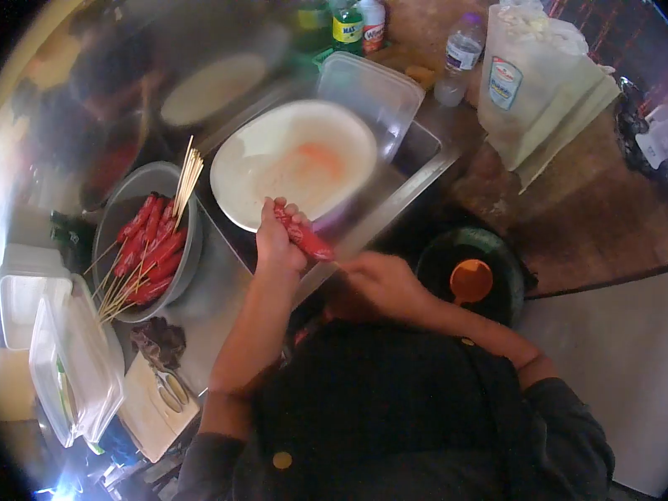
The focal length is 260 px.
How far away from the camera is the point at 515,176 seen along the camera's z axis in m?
0.60

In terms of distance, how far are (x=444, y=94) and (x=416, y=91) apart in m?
0.14

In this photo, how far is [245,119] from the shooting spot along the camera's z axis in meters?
0.57

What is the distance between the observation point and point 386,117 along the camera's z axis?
1.730 ft

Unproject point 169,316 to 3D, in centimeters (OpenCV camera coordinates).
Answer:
(-37.1, 14.6, 47.5)

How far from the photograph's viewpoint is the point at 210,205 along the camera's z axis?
1.682 feet

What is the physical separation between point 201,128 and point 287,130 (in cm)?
24.3

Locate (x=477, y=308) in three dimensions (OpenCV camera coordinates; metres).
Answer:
(0.576, 0.236, 0.900)

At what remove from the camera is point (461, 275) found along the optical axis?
0.90 meters

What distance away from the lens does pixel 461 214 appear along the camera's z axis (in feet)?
2.80

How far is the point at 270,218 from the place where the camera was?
1.151 ft

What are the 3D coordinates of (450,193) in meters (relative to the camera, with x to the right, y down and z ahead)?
(0.409, -0.204, 0.827)

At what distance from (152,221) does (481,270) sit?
105.9 centimetres

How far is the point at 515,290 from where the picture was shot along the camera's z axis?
2.532ft

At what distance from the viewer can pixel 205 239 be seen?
482 mm
